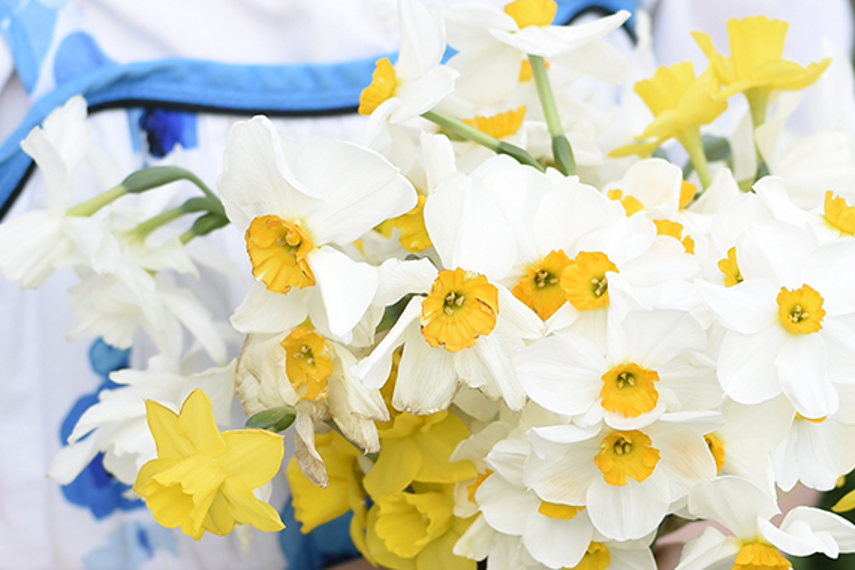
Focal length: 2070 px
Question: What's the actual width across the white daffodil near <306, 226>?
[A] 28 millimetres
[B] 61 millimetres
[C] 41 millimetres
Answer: [B] 61 millimetres

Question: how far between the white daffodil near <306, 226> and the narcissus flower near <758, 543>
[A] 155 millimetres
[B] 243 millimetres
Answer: [A] 155 millimetres

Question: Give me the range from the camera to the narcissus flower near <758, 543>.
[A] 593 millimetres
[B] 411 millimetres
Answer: [A] 593 millimetres

